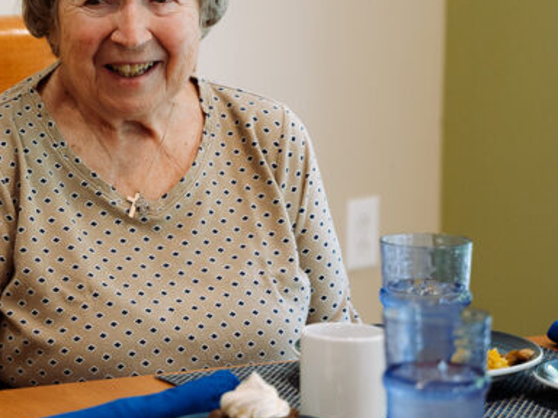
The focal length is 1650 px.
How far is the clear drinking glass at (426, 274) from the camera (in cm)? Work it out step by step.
Edge pixels: (380, 269), (471, 269)
True span ≈ 9.4 cm
Apparent span = 471 − 380 = 91 px
Distance = focal length × true span / apparent span = 1650 × 9.4 / 91 = 170.4 cm
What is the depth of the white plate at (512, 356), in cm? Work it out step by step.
Edge pixels: (488, 356), (544, 356)
True span ≈ 6.2 cm
Apparent span = 544 − 488 = 56 px
Distance = focal length × true span / apparent span = 1650 × 6.2 / 56 = 182.7 cm
